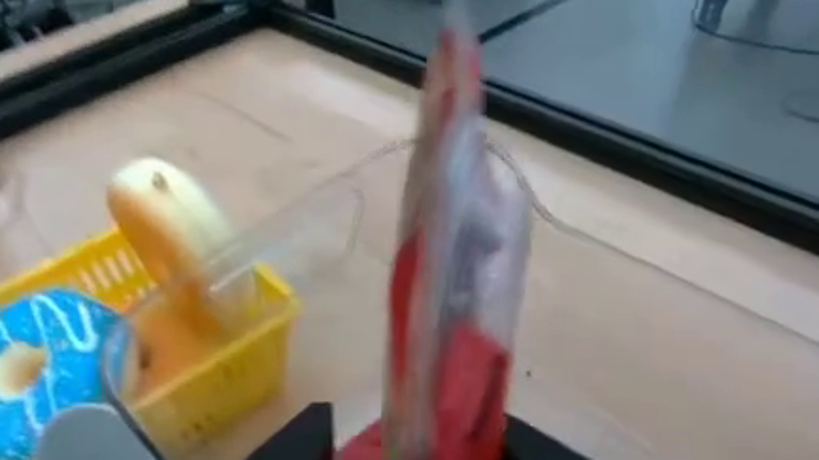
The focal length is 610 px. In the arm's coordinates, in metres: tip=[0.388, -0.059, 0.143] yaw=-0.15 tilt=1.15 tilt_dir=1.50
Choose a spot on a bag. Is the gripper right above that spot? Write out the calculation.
Bag: at (448, 300)
Spot straight below the gripper: below the image
Gap right in the image ≈ 0.010 m
Gap up in the image ≈ -0.008 m (as if seen from straight overhead; perspective puts the point's pixel above the landing spot)
Image right, in the arm's axes = (cos(yaw), sin(yaw)) = (cos(-0.15), sin(-0.15)) = (0.989, -0.149)
Image up, in the arm's axes = (-sin(yaw), cos(yaw)) = (0.149, 0.989)
Move = gap right × image right + gap up × image up = 0.010 × (0.989, -0.149) + (-0.008) × (0.149, 0.989) = (0.009, -0.009) m
Target = tip + move = (0.388, -0.059) + (0.009, -0.009) = (0.397, -0.068) m
Distance to move = √(0.009² + (-0.009)²) = 0.013 m
Lined up (within 0.02 m)? 0.013 < 0.02, so yes
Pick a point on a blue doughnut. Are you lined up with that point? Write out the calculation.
Blue doughnut: at (17, 364)
Spot straight below the gripper: below the image
Gap right in the image ≈ -0.158 m
Gap up in the image ≈ 0.100 m
Image right, in the arm's axes = (cos(yaw), sin(yaw)) = (cos(-0.15), sin(-0.15)) = (0.989, -0.149)
Image up, in the arm's axes = (-sin(yaw), cos(yaw)) = (0.149, 0.989)
Move = gap right × image right + gap up × image up = -0.158 × (0.989, -0.149) + 0.100 × (0.149, 0.989) = (-0.141, 0.122) m
Target = tip + move = (0.388, -0.059) + (-0.141, 0.122) = (0.247, 0.063) m
Distance to move = √((-0.141)² + 0.122²) = 0.186 m
Lined up (within 0.02 m)? 0.186 ≥ 0.02, so no
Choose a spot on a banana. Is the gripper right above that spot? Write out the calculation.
Banana: at (170, 262)
Spot straight below the gripper: below the image
Gap right in the image ≈ -0.086 m
Gap up in the image ≈ 0.123 m
Image right, in the arm's axes = (cos(yaw), sin(yaw)) = (cos(-0.15), sin(-0.15)) = (0.989, -0.149)
Image up, in the arm's axes = (-sin(yaw), cos(yaw)) = (0.149, 0.989)
Move = gap right × image right + gap up × image up = -0.086 × (0.989, -0.149) + 0.123 × (0.149, 0.989) = (-0.067, 0.134) m
Target = tip + move = (0.388, -0.059) + (-0.067, 0.134) = (0.321, 0.075) m
Distance to move = √((-0.067)² + 0.134²) = 0.150 m
Lined up (within 0.02 m)? 0.150 ≥ 0.02, so no
